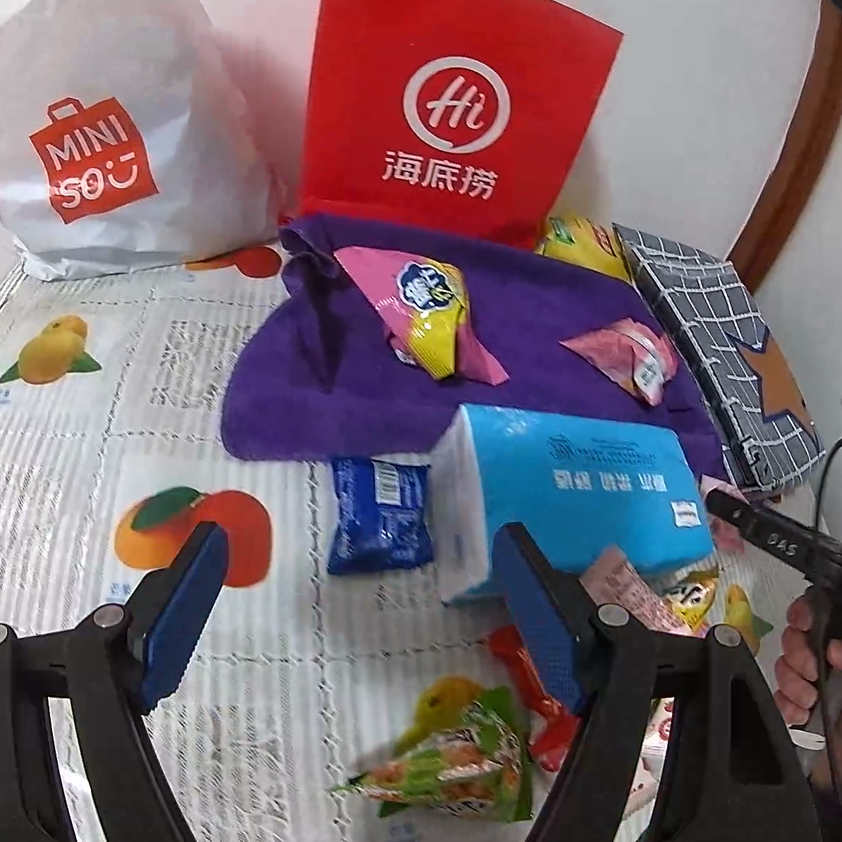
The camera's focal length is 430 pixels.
For my lab report, what is the width of the dark blue packet at 381,499 in cm?
4.3 centimeters.
In this picture, how far from the camera is the dark blue packet at 381,499 in cm?
21.1 centimeters.
What's the distance between the light blue box at 585,484 and the white shopping bag at 107,143 in cm?
35.8 centimeters.
In the actual world, the pink packet at 640,360 is how far from the red paper bag at 456,89 in cm?
25.2 centimeters.
Seen from the camera, which is farther off, the red paper bag at 456,89 or the light blue box?
The red paper bag.
